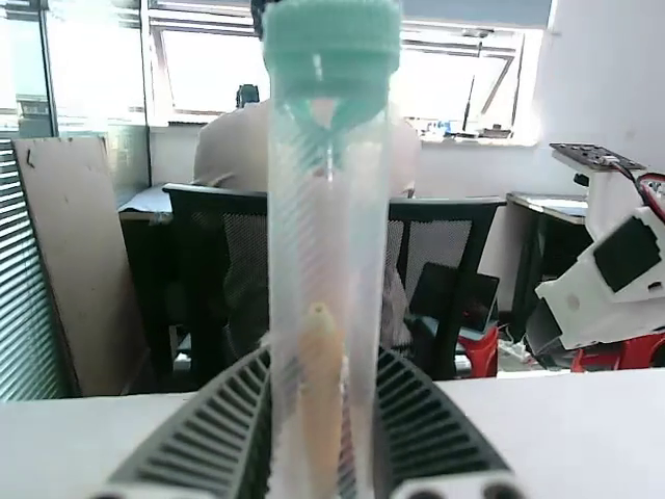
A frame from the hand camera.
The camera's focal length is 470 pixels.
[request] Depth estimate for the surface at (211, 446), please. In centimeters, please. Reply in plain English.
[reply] From the viewpoint of this photo, the surface at (211, 446) is 11.7 centimeters away.
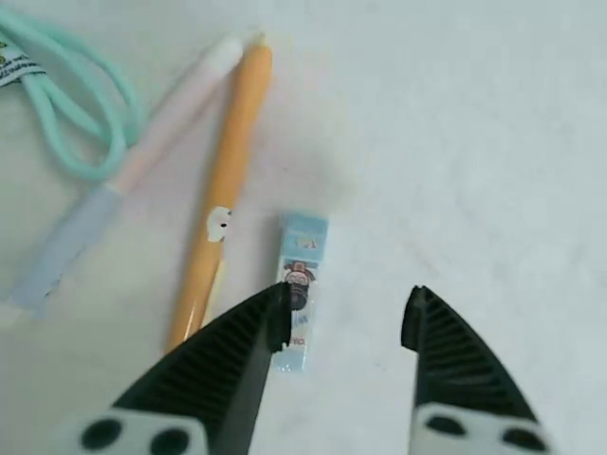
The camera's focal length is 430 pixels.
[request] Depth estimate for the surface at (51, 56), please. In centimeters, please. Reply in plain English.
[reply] From the viewpoint of this photo, the surface at (51, 56) is 17.0 centimeters away.
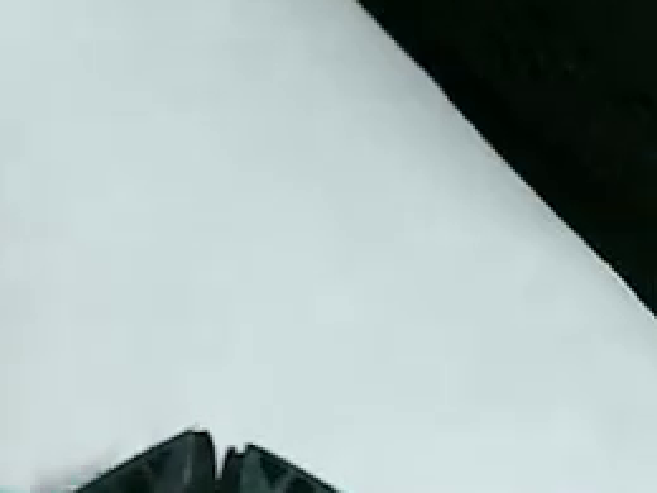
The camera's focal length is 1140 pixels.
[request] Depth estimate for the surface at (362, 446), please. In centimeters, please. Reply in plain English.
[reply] From the viewpoint of this photo, the surface at (362, 446) is 41.0 centimeters away.
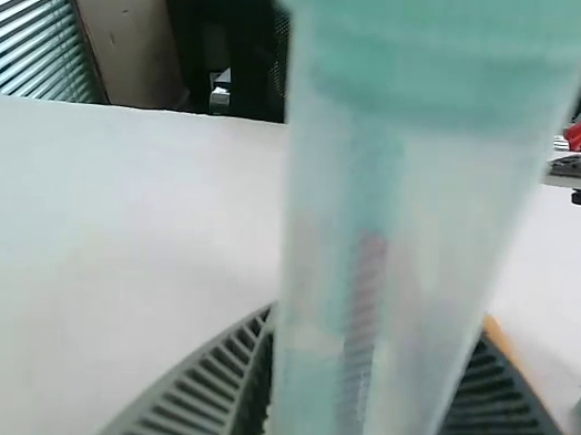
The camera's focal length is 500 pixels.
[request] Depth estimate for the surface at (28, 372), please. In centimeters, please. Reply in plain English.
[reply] From the viewpoint of this photo, the surface at (28, 372) is 24.8 centimeters away.
